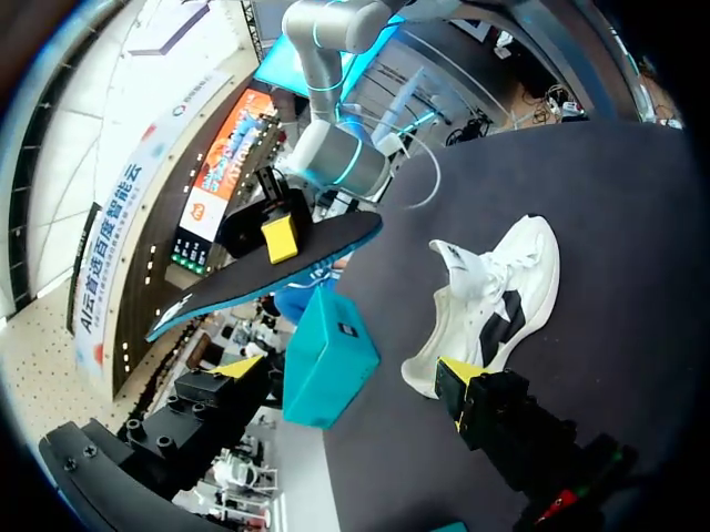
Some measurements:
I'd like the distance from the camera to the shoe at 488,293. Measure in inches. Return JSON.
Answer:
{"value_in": 9.1}
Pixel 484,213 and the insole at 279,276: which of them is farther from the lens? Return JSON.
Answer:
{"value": "pixel 484,213"}
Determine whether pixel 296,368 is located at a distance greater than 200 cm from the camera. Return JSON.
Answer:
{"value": false}
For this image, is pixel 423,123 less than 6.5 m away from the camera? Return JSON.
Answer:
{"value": true}
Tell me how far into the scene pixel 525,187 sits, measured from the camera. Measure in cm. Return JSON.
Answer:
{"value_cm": 32.3}
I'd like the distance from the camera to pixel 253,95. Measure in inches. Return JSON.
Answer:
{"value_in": 185.5}
